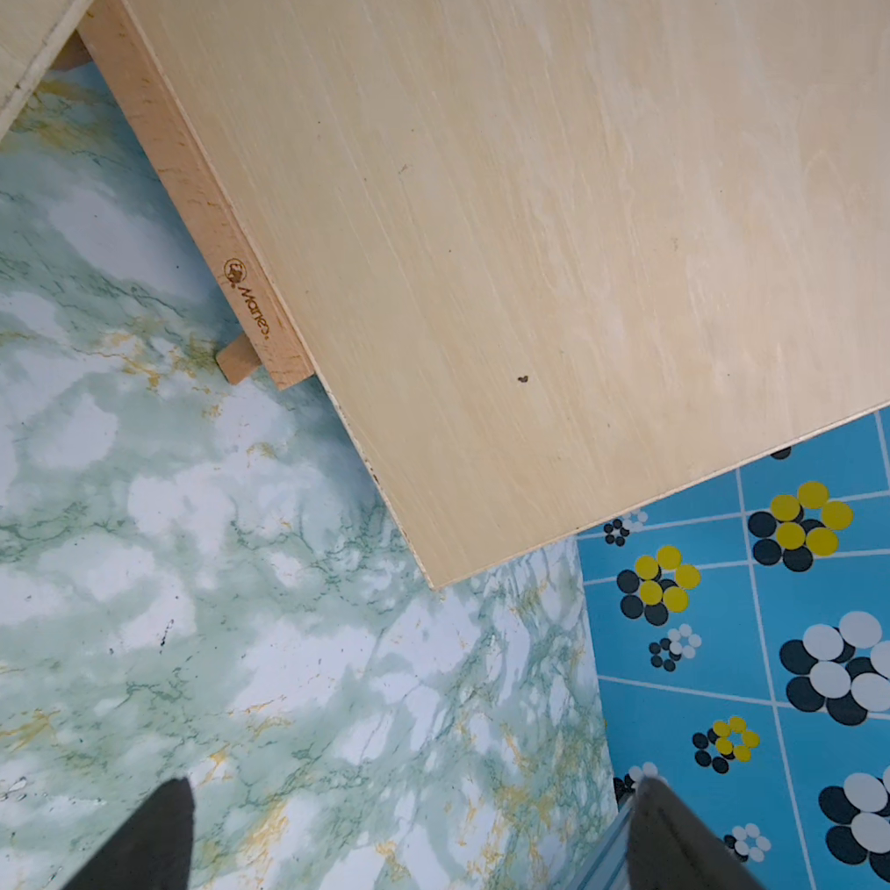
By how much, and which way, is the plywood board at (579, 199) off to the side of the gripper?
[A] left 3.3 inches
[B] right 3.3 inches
B
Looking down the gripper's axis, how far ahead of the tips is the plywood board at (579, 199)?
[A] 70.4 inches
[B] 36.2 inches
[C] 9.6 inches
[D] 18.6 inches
C
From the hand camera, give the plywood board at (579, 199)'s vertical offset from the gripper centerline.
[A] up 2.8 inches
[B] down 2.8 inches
A
